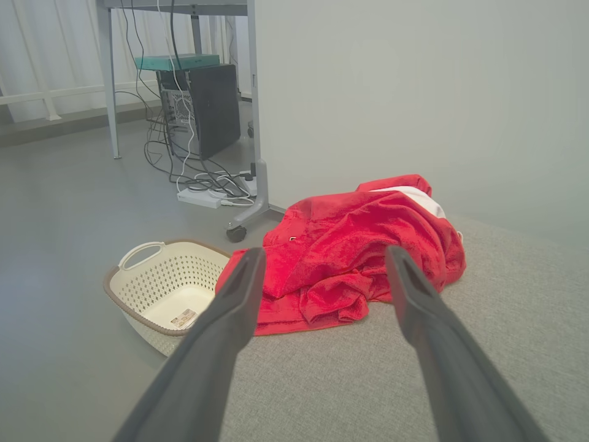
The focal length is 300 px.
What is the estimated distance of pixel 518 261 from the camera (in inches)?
14.11

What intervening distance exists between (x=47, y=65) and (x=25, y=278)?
1473mm

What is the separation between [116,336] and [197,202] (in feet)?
2.132

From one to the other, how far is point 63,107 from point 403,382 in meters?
2.359

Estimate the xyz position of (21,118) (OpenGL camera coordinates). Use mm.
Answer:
(-1495, 561, -1791)

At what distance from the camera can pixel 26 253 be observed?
0.986 meters

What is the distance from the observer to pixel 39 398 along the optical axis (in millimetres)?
586

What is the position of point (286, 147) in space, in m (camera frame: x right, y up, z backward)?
(-0.021, 0.229, -0.961)

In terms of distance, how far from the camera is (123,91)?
6.705ft

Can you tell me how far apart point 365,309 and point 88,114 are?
2.324 m

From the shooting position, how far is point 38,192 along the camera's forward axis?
1.347 m

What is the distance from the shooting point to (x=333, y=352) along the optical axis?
260 mm

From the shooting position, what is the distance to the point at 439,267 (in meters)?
0.263

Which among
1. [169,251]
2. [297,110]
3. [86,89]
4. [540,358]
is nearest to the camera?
[540,358]

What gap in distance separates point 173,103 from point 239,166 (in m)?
0.405

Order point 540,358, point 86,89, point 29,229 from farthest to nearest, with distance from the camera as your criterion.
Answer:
point 86,89
point 29,229
point 540,358

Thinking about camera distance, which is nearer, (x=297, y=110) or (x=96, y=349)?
(x=96, y=349)

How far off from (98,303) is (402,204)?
0.819m

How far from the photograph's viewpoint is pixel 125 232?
1085mm

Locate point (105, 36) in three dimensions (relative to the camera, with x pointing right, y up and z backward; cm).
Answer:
(-74.0, 72.5, -127.0)

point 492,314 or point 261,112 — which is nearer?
point 492,314

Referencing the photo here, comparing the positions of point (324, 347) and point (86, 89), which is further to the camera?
point (86, 89)

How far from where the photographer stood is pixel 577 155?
1.821 ft
